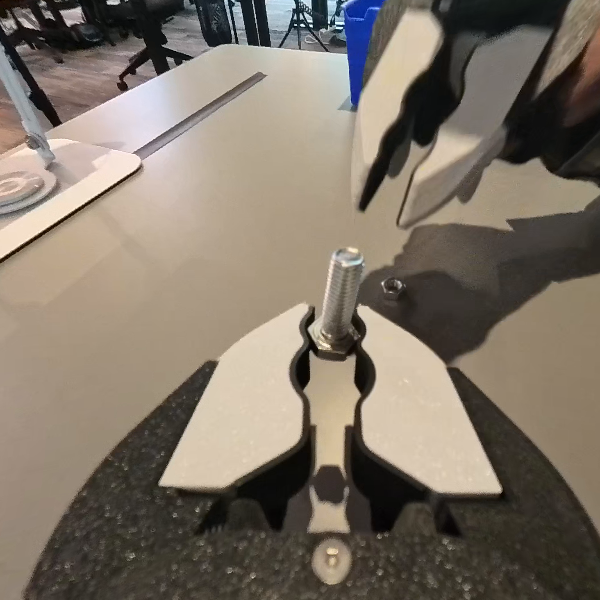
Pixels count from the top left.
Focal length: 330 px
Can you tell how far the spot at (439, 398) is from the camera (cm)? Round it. 8 cm
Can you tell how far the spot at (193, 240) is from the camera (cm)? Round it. 32 cm
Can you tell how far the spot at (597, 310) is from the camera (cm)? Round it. 22 cm
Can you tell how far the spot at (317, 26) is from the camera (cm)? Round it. 359 cm
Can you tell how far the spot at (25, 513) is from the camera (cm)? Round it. 18 cm
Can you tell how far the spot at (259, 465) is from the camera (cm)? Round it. 6 cm
